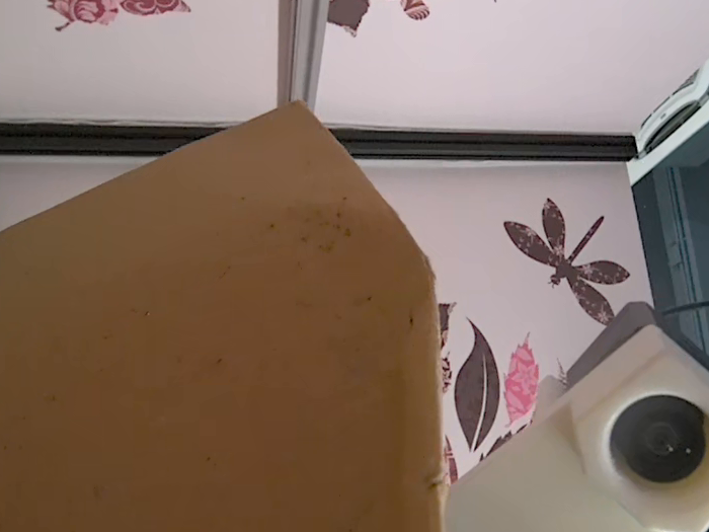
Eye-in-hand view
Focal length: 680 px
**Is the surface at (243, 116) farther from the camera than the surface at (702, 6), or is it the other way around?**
The surface at (243, 116).

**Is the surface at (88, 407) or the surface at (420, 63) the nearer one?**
The surface at (88, 407).

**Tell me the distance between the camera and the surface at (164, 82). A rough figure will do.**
Roughly 85 cm.

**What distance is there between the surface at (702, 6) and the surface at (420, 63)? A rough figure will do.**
Roughly 32 cm.

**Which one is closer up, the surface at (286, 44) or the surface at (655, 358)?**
The surface at (655, 358).

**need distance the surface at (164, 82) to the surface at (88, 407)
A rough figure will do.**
Roughly 76 cm.

